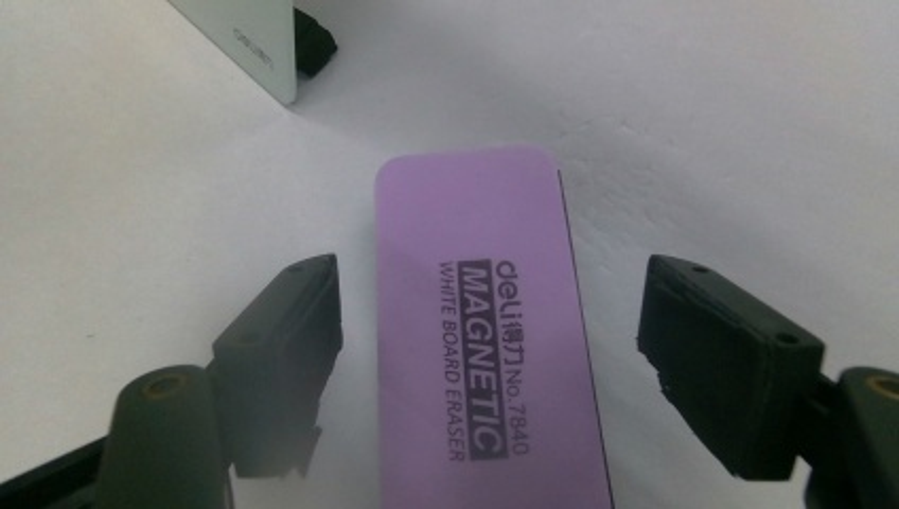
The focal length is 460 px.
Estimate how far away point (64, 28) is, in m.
0.18
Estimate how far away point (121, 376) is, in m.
0.14
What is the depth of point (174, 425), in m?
0.06
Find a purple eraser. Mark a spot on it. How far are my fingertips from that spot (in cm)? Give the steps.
Where the fingertips would meet: pixel (484, 289), depth ≈ 11.2 cm
Purple eraser: pixel (490, 440), depth ≈ 10.1 cm
Forward = object depth − fingertip depth = 10.1 − 11.2 = -1.1 cm
Right of the fingertips ≈ 0.0 cm
Down from the fingertips ≈ 3.2 cm
Distance = √(forward² + right² + down²) = √((-1.1)² + 0.0² + 3.2²) = 3.4 cm
